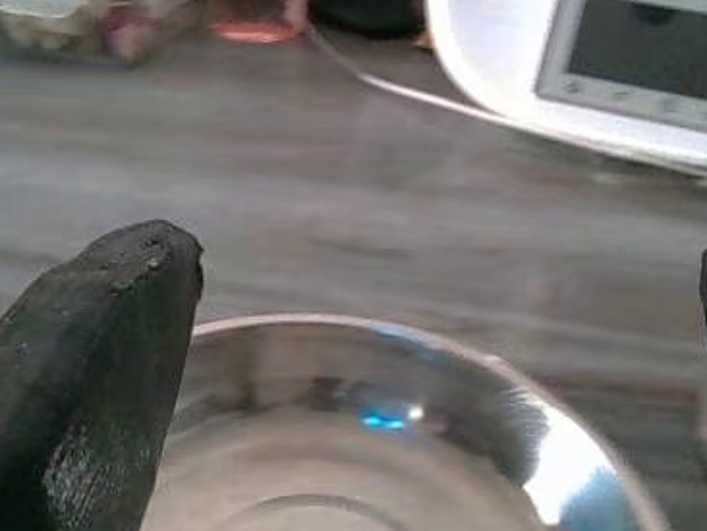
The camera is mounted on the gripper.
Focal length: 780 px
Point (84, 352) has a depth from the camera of 2.7 inches.
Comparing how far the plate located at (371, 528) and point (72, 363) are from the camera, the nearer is point (72, 363).
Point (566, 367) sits 10.8 inches from the camera.
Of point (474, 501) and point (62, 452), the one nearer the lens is point (62, 452).
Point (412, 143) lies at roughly 17.1 inches from the camera.
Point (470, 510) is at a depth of 8.6 inches.
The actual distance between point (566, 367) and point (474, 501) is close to 2.9 inches.
